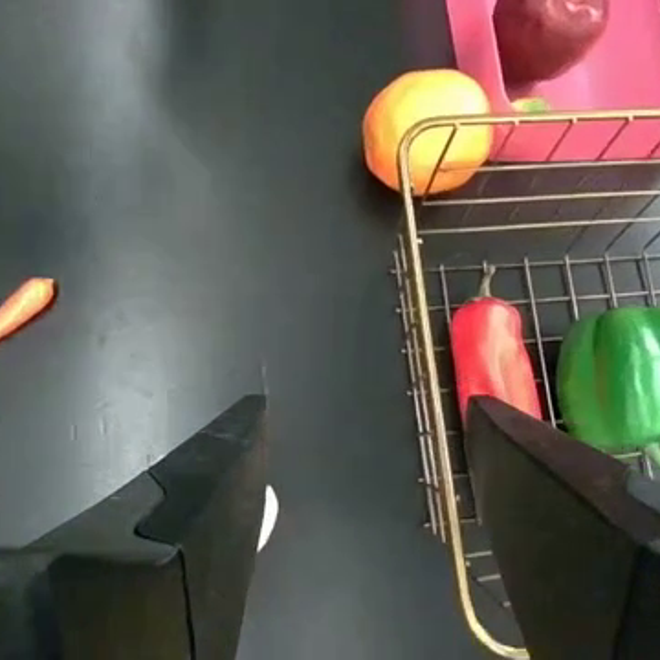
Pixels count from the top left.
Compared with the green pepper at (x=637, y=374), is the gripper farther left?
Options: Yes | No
Yes
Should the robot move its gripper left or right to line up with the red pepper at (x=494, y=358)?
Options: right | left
right
